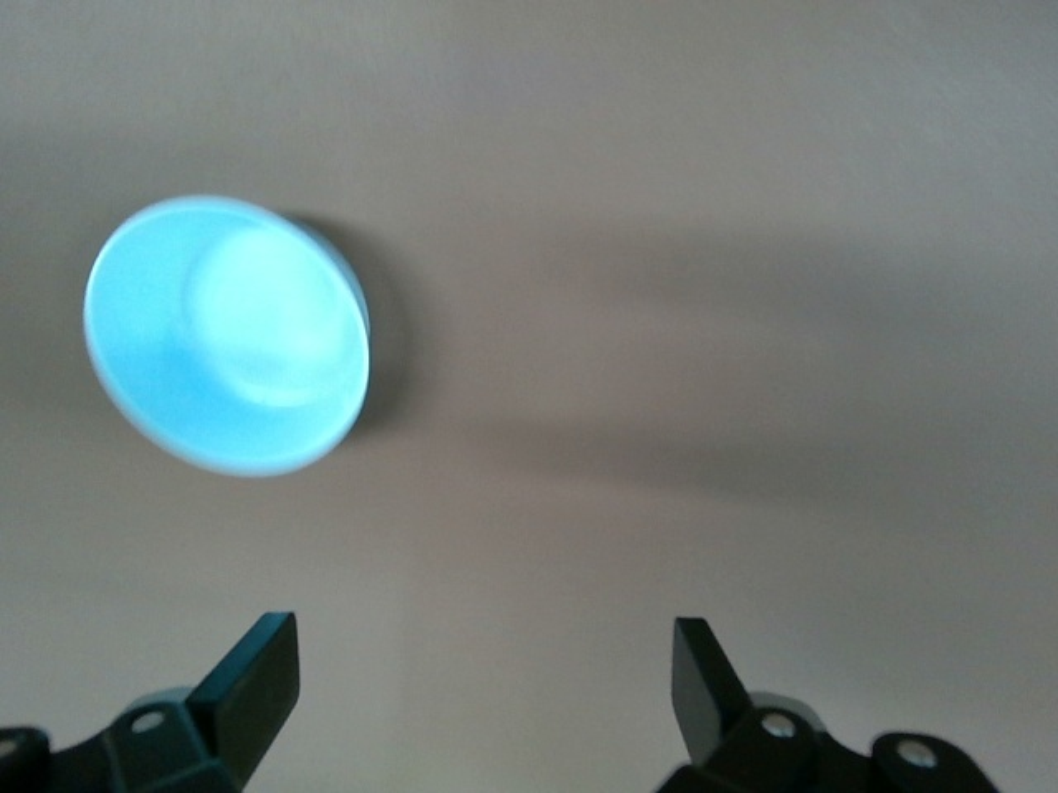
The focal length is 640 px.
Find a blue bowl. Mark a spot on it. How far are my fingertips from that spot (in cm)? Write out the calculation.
Where the fingertips would meet: pixel (491, 631), depth ≈ 16.4 cm
Blue bowl: pixel (225, 314), depth ≈ 30.8 cm
Ahead = object depth − fingertip depth = 30.8 − 16.4 = 14.4 cm
Right of the fingertips ≈ -13.8 cm
Down from the fingertips ≈ -10.1 cm
Distance = √(ahead² + right² + down²) = √(14.4² + (-13.8)² + (-10.1)²) = 22.4 cm
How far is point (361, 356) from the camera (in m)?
0.286
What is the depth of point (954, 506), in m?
0.340
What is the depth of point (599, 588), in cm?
36.7
